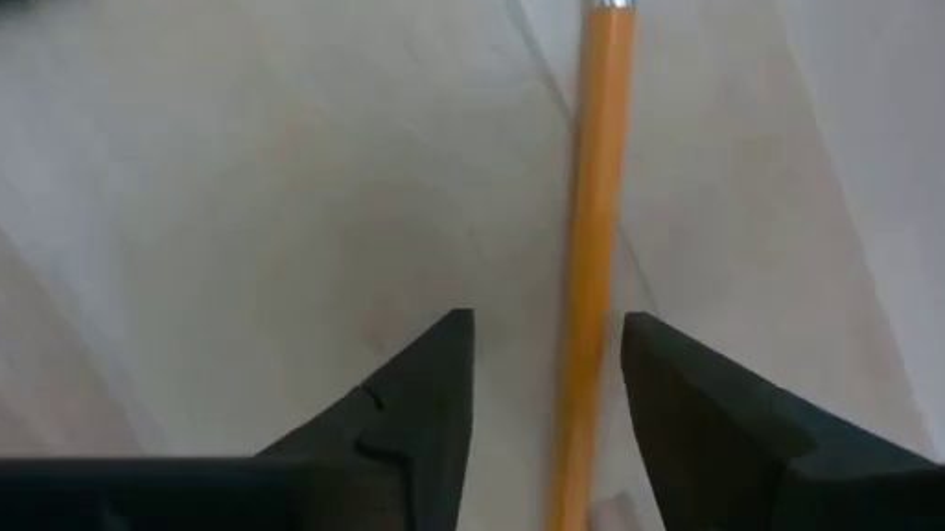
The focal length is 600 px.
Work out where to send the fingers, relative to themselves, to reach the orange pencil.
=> Right 0.4 inches, up 1.6 inches, forward 0.4 inches
